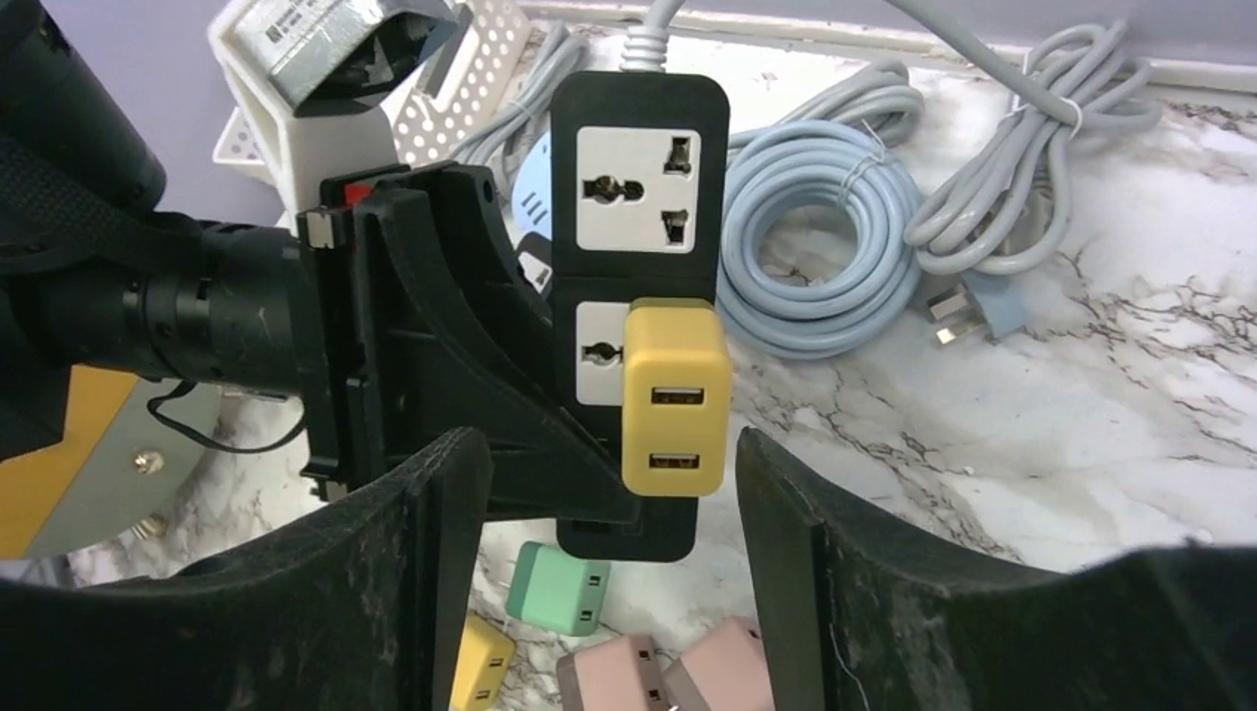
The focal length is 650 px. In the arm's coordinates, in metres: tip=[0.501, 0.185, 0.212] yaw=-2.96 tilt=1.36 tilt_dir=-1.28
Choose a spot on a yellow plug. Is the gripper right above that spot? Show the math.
Yellow plug: pixel (678, 363)
Going straight down, the gripper lands at: (816, 560)
Offset right in the image ≈ 0.016 m (measured in the arm's xy plane; from this camera angle, the point appears left of the landing spot)
Offset up in the image ≈ 0.017 m
Image right, in the arm's axes = (cos(yaw), sin(yaw)) = (cos(-2.96), sin(-2.96)) = (-0.984, -0.181)
Image up, in the arm's axes = (-sin(yaw), cos(yaw)) = (0.181, -0.984)
Move = offset right · image right + offset up · image up = 0.016 · (-0.984, -0.181) + 0.017 · (0.181, -0.984) = (-0.013, -0.020) m
Target = tip + move = (0.501, 0.185) + (-0.013, -0.020) = (0.488, 0.165) m
Distance to move = √((-0.013)² + (-0.020)²) = 0.024 m
Lined up (within 0.02 m)? 0.024 ≥ 0.02, so no
